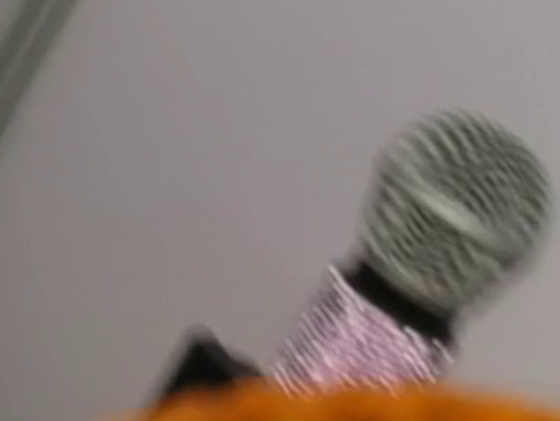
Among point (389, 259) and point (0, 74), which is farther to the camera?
point (0, 74)

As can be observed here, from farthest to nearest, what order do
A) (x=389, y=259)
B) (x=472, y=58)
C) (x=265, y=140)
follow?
(x=265, y=140)
(x=472, y=58)
(x=389, y=259)

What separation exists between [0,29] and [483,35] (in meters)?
0.394

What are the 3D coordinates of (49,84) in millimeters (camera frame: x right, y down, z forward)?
(-187, -101, 784)

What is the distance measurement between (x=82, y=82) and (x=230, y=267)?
8.09 inches

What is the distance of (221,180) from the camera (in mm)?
692

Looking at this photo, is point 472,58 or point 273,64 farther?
point 273,64

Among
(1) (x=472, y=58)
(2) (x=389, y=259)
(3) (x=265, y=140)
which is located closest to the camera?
(2) (x=389, y=259)

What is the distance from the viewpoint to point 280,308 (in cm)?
65.7

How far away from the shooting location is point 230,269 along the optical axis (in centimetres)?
68.1

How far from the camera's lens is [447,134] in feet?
0.854

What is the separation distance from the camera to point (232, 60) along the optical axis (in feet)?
2.294

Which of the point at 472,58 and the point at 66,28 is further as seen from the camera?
the point at 66,28

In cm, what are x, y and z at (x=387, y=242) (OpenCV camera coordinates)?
(2.8, 0.9, 26.1)

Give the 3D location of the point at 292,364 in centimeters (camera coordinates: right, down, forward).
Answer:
(0.3, 4.3, 27.5)

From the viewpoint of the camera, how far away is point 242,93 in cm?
69.2

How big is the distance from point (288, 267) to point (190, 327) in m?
0.088

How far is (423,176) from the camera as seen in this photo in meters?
0.256

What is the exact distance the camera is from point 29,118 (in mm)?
792

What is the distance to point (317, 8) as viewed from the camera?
669mm

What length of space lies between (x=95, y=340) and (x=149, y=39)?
0.230 m

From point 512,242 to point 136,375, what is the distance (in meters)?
0.496

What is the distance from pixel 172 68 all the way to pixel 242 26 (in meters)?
0.064
